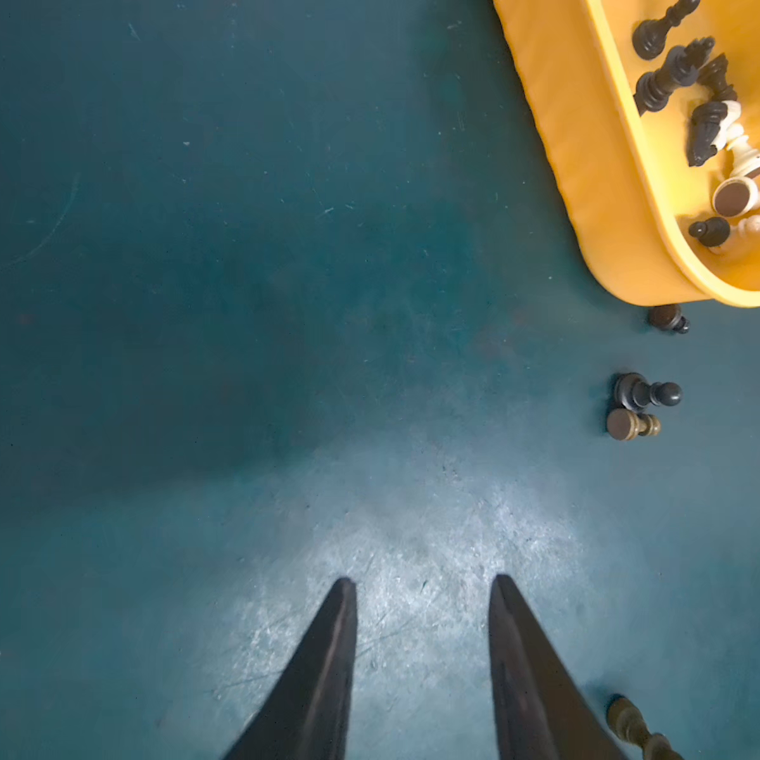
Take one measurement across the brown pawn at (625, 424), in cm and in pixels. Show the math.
True size: about 2.8 cm
Edge pixels: (606, 424), (660, 424)
Apparent size = 660 - 606 = 54 px
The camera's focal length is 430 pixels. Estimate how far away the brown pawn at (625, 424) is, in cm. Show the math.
Distance = focal length * true size / apparent size = 430 * 2.8 / 54 = 22.3 cm
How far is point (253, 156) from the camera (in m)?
0.182
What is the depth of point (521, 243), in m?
0.217
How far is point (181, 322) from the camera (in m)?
0.169
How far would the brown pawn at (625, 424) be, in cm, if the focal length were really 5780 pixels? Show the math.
Distance = focal length * true size / apparent size = 5780 * 2.8 / 54 = 299.7 cm
